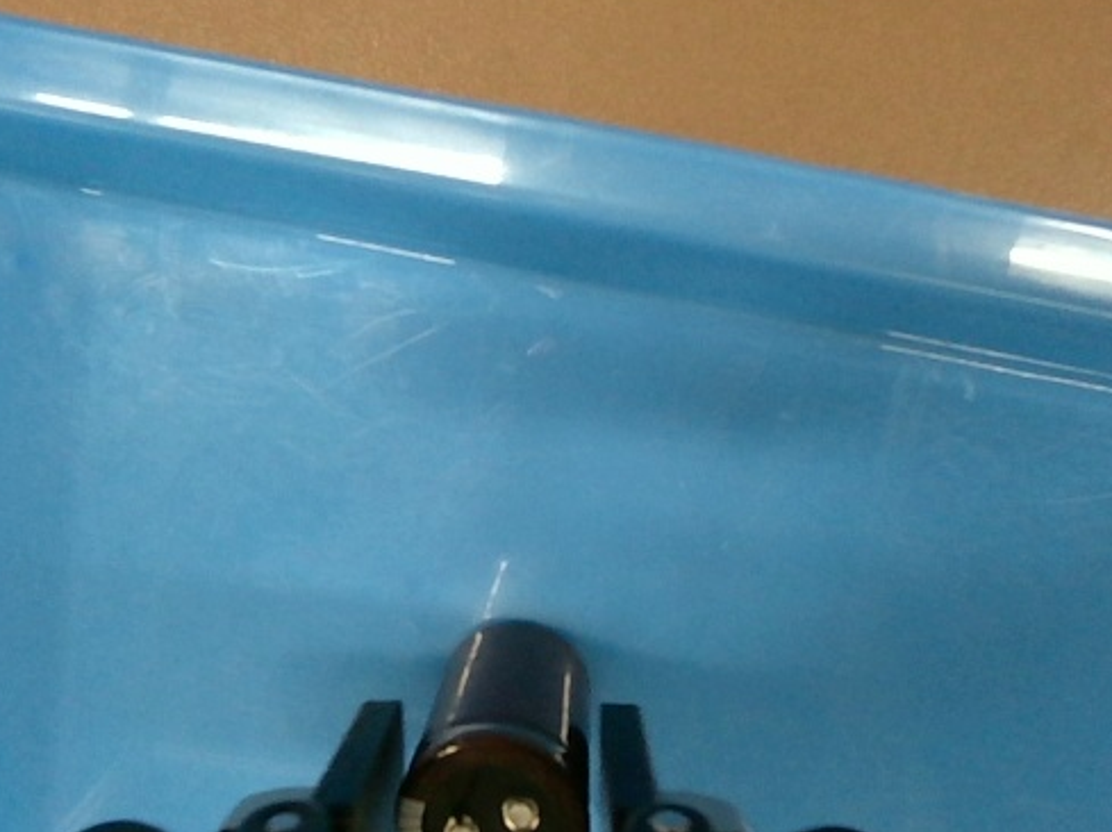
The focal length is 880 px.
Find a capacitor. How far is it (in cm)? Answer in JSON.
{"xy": [496, 774], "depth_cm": 13.3}
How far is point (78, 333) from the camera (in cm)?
16.8
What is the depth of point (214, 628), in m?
0.179
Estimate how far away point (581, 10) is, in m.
0.155
